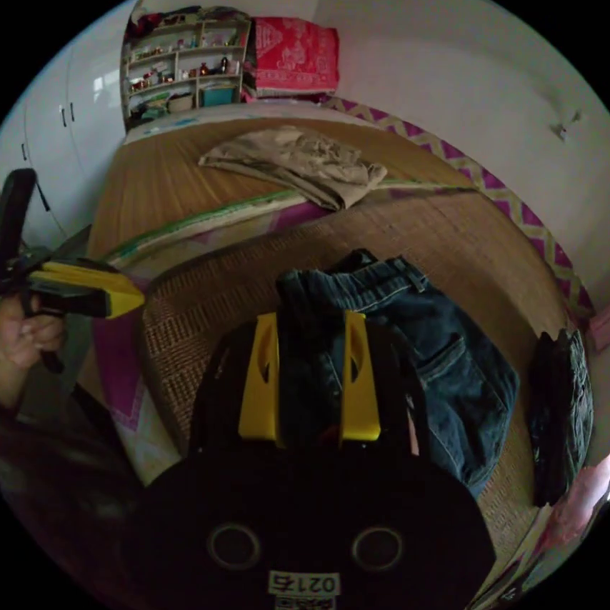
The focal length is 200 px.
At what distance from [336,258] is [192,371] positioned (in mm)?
332

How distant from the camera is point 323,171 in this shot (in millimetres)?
502

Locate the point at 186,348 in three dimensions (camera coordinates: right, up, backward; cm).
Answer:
(-17.8, -6.3, -26.8)

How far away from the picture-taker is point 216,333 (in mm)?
286

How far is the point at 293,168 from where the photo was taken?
1.651 ft

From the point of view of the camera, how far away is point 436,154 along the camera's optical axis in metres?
1.430

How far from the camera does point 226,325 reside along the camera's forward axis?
0.958 ft

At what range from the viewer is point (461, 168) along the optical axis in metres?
1.313

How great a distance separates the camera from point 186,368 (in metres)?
0.253

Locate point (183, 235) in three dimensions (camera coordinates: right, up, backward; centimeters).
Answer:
(-26.0, 15.2, -37.5)

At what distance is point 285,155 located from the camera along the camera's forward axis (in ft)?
1.657

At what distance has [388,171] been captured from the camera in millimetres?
739

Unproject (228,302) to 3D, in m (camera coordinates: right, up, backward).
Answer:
(-0.124, 0.004, -0.313)
